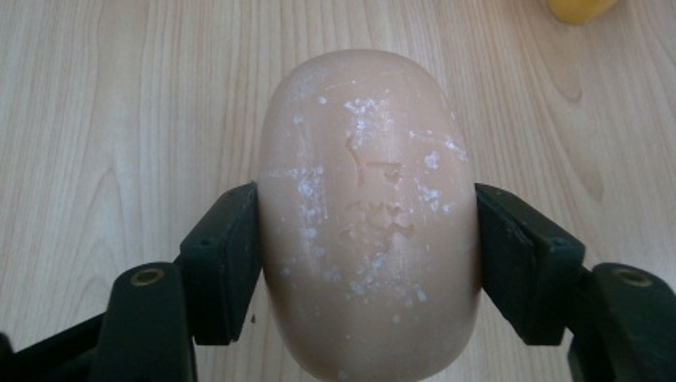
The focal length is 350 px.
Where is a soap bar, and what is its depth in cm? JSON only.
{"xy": [367, 199], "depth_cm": 6.9}
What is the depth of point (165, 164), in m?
0.152
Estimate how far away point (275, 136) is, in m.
0.076
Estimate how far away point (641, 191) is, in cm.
16.4
